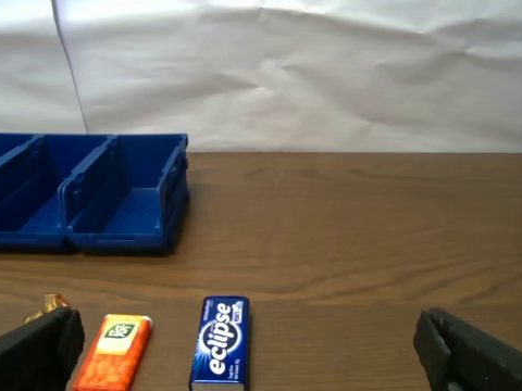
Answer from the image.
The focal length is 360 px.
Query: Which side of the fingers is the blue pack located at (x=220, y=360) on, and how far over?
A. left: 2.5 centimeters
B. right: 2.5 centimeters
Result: A
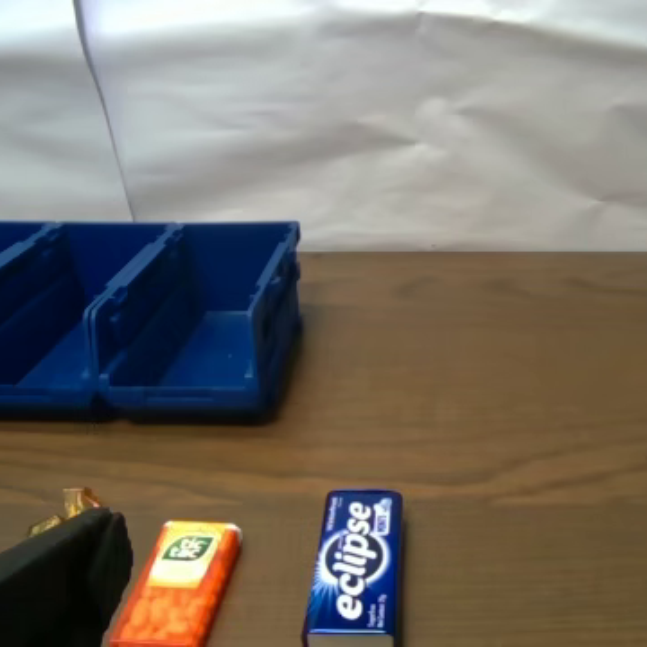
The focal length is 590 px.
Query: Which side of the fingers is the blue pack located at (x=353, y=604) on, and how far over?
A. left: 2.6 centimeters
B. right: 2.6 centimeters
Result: A
